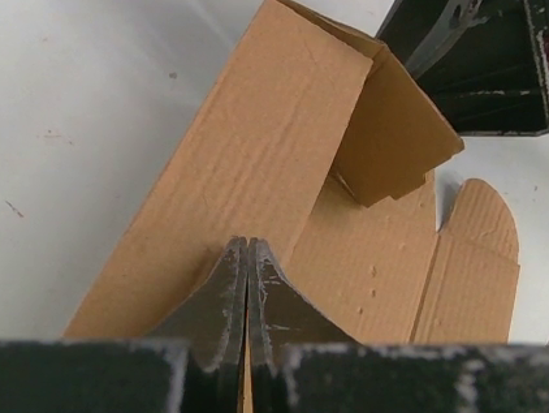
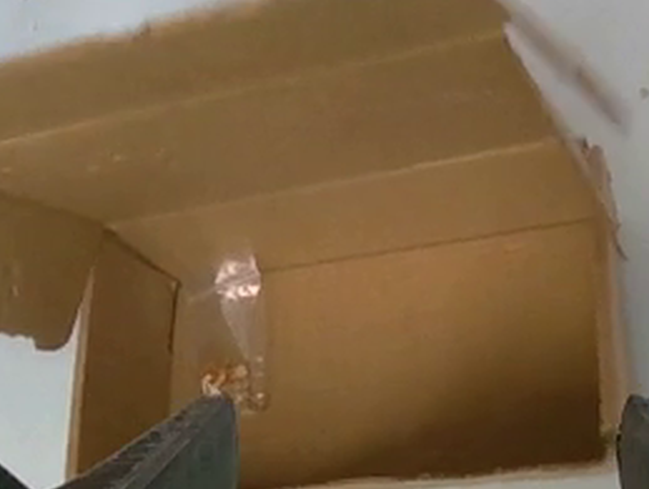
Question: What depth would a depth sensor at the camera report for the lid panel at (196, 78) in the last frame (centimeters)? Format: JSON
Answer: {"estimate_cm": 22.9}

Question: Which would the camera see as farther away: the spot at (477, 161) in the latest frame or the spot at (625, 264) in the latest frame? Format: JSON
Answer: {"estimate": "spot at (625, 264) in the latest frame"}

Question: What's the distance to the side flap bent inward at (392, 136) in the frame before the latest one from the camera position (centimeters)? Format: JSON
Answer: {"estimate_cm": 23.1}

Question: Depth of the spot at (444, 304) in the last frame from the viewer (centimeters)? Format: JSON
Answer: {"estimate_cm": 35.2}

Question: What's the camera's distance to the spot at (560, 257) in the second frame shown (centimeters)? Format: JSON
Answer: {"estimate_cm": 33.9}

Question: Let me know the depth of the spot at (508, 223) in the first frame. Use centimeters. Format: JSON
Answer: {"estimate_cm": 30.7}

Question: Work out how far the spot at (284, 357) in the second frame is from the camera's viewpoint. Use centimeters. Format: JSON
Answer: {"estimate_cm": 37.2}

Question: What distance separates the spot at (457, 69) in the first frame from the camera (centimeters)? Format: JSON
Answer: {"estimate_cm": 20.3}

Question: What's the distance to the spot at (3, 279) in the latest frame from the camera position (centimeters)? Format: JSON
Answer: {"estimate_cm": 32.0}

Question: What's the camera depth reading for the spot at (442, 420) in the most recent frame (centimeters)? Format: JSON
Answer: {"estimate_cm": 33.7}

